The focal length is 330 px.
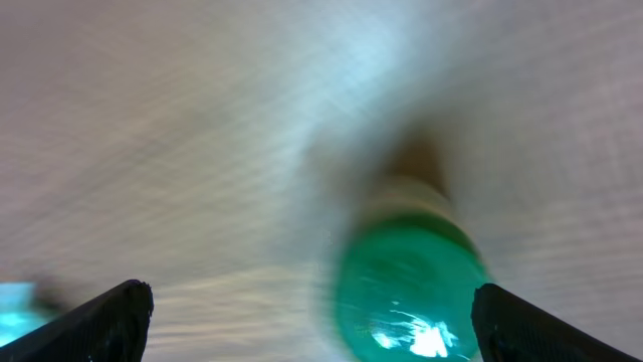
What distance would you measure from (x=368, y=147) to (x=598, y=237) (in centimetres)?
13.4

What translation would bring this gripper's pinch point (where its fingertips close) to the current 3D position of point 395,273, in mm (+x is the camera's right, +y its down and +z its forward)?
(27, -2, 19)

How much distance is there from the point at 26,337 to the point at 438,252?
107 mm

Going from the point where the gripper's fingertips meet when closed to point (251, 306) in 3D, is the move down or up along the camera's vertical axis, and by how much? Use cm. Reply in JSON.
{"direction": "down", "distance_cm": 5.5}

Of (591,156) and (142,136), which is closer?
(591,156)

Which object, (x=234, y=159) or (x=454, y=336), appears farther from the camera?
(x=234, y=159)

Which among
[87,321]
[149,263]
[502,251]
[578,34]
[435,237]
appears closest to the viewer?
[87,321]

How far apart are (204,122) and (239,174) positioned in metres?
0.039

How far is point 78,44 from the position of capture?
20.7 cm

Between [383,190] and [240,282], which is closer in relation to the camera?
[383,190]

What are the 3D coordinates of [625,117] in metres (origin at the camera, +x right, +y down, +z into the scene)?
(0.151, -0.031, 0.159)

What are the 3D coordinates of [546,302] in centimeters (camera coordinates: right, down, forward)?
(13.3, 7.2, 18.9)

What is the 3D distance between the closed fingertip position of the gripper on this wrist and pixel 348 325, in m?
0.036

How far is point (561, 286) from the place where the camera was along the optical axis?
0.607 ft

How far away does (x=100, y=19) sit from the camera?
0.655 ft

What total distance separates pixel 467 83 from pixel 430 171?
0.050m

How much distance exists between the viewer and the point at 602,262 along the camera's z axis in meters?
0.178

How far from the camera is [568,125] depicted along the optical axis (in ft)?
0.540

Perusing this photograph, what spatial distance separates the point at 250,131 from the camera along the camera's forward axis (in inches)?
7.82

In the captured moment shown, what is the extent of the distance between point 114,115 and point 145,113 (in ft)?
0.079

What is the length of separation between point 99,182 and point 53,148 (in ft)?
0.136

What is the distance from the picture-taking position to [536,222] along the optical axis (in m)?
0.179

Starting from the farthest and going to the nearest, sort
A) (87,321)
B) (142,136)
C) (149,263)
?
1. (149,263)
2. (142,136)
3. (87,321)

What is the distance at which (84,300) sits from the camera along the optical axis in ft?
0.852

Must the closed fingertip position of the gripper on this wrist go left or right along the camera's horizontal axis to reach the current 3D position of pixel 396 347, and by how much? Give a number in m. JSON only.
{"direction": "right", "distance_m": 0.029}

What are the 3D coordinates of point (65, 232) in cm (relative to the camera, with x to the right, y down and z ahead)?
(-19.3, 4.1, 24.7)

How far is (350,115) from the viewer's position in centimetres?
18.5
